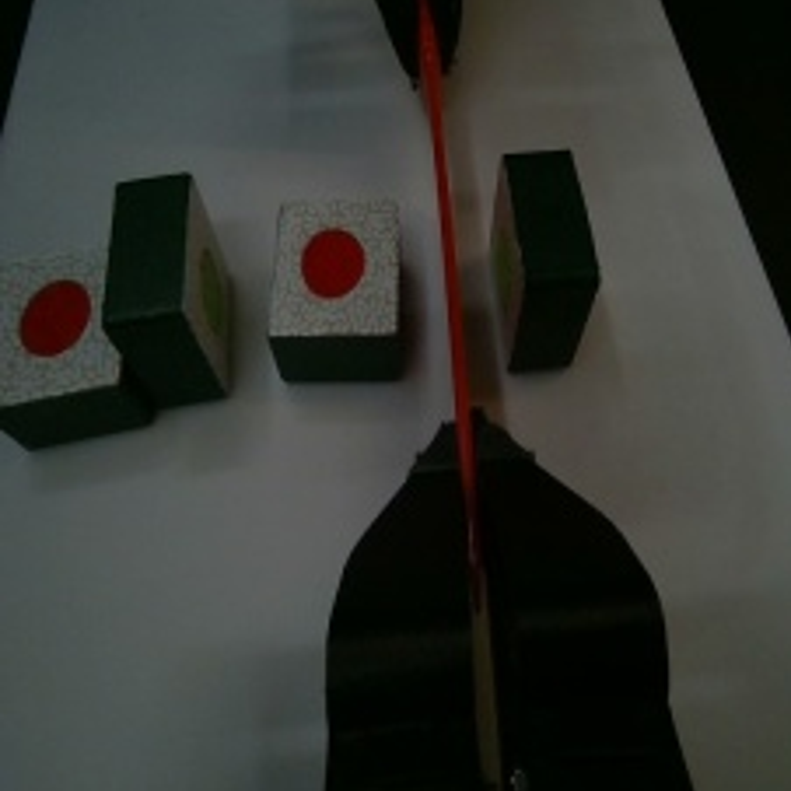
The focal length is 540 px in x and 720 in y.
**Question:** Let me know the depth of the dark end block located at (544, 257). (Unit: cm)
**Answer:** approx. 13.8 centimeters

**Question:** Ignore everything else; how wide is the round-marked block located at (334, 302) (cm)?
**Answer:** approx. 3.3 centimeters

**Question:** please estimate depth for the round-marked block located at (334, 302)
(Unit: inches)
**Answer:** approx. 5.8 inches

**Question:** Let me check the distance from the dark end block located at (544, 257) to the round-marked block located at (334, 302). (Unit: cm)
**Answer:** approx. 5.7 centimeters

